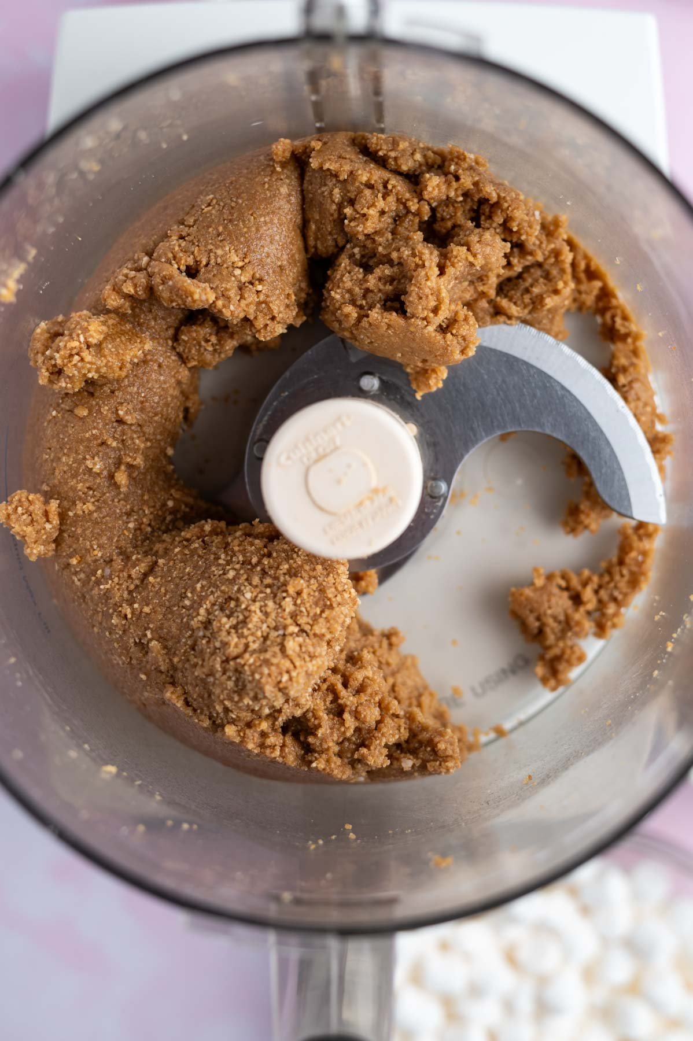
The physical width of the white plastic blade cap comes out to 41 mm.
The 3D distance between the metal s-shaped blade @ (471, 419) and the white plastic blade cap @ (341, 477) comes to 49 mm.
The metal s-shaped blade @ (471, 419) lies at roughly 351 mm from the camera.
